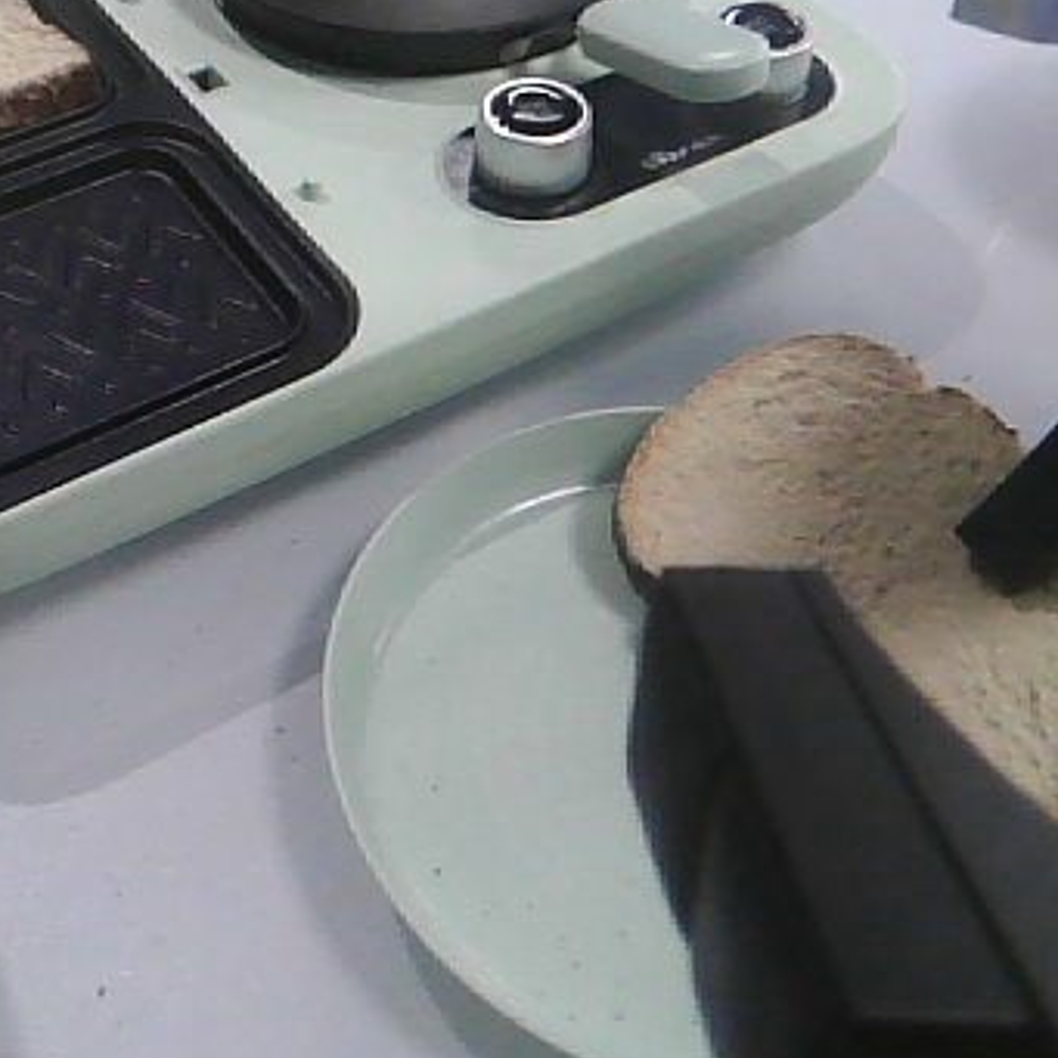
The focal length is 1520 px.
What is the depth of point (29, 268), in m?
0.434
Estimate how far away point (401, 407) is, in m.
0.422
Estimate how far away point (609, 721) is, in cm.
37.9
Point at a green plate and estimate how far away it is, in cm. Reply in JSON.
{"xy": [485, 631], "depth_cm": 39.7}
